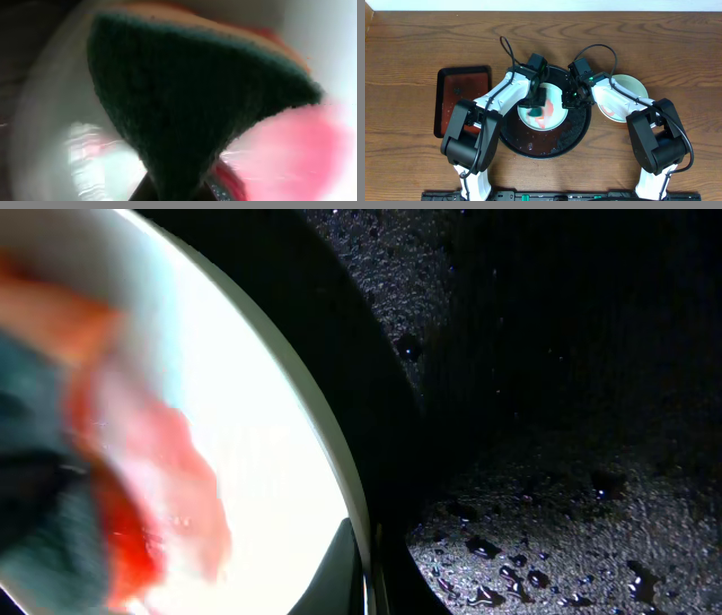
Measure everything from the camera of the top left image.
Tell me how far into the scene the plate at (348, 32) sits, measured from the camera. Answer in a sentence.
The image puts the plate at (348, 32) at a depth of 8.9 centimeters.
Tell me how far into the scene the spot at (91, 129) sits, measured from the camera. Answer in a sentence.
The image puts the spot at (91, 129) at a depth of 10.3 centimeters.
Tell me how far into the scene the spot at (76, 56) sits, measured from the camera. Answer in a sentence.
The image puts the spot at (76, 56) at a depth of 8.9 centimeters.
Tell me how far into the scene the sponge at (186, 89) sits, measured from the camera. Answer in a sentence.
The image puts the sponge at (186, 89) at a depth of 7.0 centimeters.
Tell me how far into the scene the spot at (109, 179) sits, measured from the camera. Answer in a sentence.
The image puts the spot at (109, 179) at a depth of 11.2 centimeters.
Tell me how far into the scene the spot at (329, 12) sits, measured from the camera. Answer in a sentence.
The image puts the spot at (329, 12) at a depth of 8.7 centimeters.
